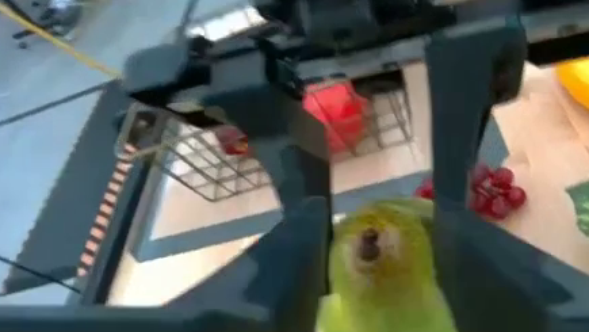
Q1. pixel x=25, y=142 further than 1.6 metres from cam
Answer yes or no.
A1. Yes

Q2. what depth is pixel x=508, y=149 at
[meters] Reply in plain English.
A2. It's 0.378 metres away.

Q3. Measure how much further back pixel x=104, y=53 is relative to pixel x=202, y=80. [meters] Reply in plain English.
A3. Estimated 3.226 metres.

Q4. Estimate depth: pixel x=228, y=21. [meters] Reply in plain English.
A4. Approximately 0.767 metres.

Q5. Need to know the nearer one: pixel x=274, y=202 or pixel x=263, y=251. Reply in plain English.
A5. Looks like pixel x=263, y=251.

